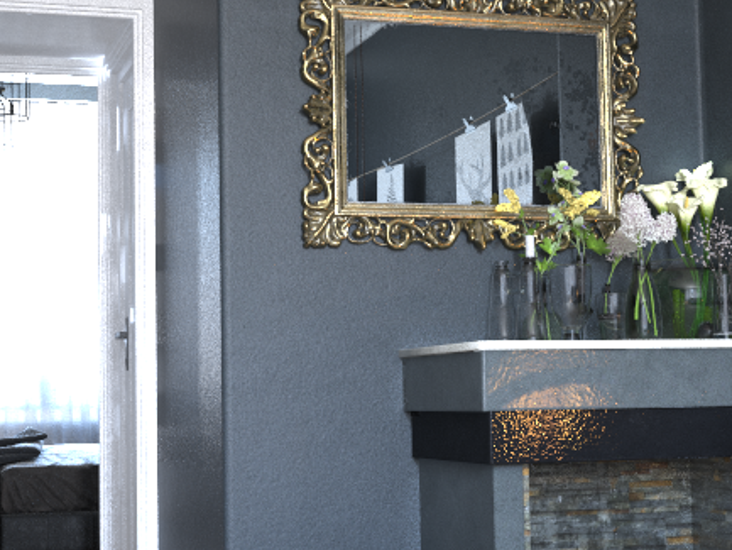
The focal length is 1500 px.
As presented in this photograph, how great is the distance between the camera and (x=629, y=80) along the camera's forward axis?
4465 millimetres

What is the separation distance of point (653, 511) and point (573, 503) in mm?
254

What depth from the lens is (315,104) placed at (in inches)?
164

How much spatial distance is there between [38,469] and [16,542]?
35cm

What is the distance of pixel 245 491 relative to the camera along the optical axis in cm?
407

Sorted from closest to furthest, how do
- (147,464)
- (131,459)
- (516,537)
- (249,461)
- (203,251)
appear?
(516,537), (249,461), (203,251), (147,464), (131,459)

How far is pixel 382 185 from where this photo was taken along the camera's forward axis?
4.23 m

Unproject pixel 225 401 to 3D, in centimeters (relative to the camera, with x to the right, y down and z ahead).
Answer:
(-38, 34, 407)

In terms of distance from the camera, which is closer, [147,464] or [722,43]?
[722,43]

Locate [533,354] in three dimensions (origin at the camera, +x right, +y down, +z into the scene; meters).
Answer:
(0.41, 0.20, 3.69)

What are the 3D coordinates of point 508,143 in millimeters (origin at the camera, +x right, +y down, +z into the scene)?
(412, -383, 4359)

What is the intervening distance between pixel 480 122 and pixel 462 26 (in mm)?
284

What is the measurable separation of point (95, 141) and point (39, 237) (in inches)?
28.6

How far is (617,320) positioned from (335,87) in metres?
1.02

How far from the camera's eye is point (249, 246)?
4124 mm

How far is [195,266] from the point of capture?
446cm

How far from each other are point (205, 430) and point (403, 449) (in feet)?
1.89

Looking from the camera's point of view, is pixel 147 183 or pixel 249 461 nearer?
pixel 249 461

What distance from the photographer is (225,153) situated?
4.13 meters

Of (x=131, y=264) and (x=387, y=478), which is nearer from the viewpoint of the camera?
(x=387, y=478)

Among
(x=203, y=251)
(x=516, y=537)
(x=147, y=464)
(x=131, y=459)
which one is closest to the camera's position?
(x=516, y=537)

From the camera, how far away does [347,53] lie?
13.9ft

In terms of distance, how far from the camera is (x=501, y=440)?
367cm
